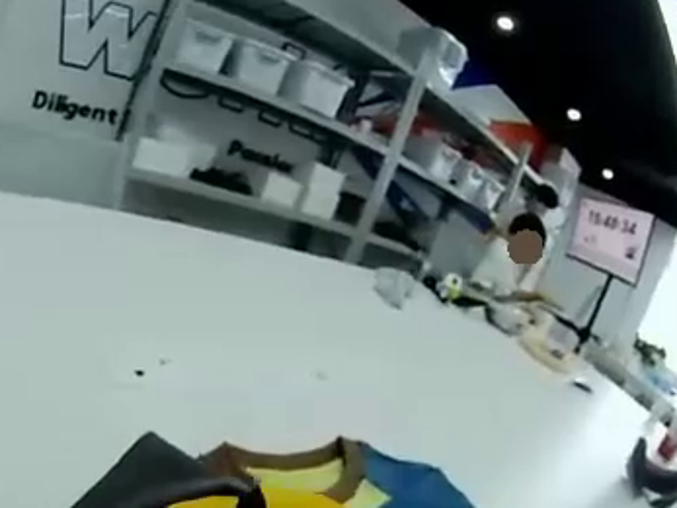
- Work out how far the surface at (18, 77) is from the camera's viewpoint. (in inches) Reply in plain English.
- From the viewpoint of this photo, the surface at (18, 77) is 65.3 inches away.
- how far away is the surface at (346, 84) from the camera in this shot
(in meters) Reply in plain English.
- The range from the camera to the surface at (346, 84) is 2.176 meters.
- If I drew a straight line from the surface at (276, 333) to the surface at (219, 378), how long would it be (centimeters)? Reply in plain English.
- Going straight from the surface at (276, 333) to the surface at (219, 378) covers 17.0 centimeters.
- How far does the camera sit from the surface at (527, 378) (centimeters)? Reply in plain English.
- The surface at (527, 378) appears at a camera distance of 91.9 centimeters.
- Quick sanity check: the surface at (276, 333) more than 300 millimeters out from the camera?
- yes
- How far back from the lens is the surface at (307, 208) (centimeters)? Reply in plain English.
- The surface at (307, 208) is at a depth of 248.2 centimeters.
